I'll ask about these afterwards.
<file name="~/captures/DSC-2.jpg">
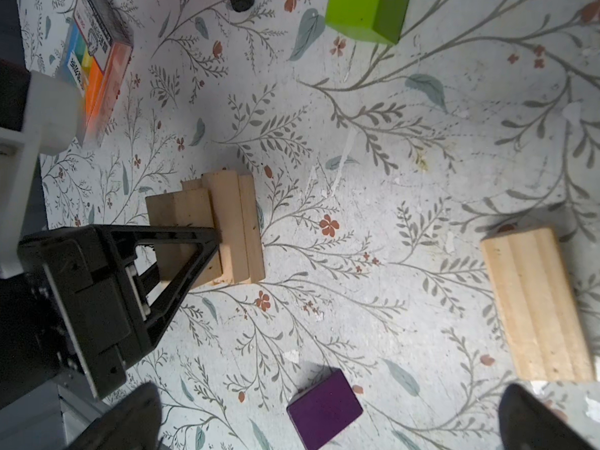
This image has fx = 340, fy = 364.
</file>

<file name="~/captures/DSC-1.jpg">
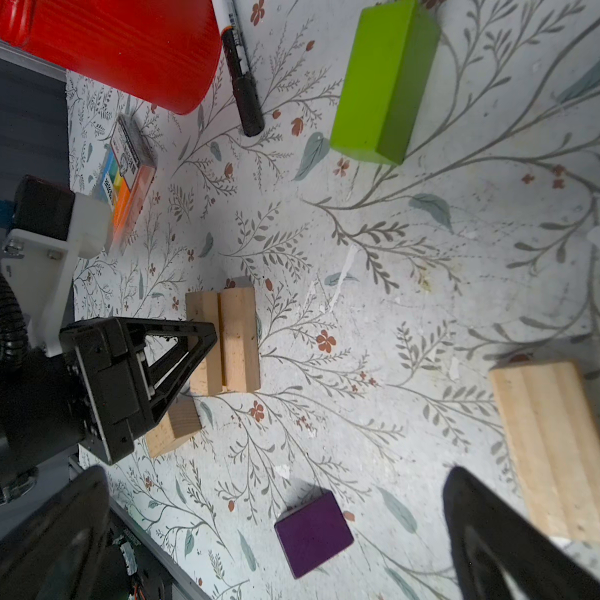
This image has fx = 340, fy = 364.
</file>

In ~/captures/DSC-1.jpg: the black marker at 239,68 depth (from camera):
254 millimetres
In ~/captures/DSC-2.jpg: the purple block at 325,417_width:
42 millimetres
